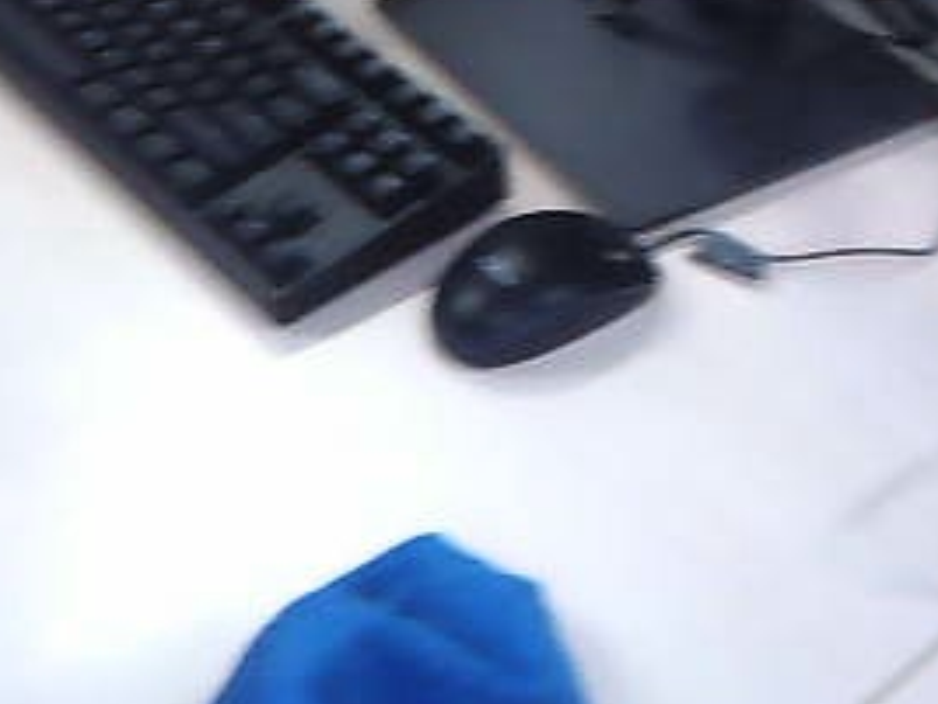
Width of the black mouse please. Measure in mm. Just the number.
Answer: 59
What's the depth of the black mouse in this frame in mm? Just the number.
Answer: 679
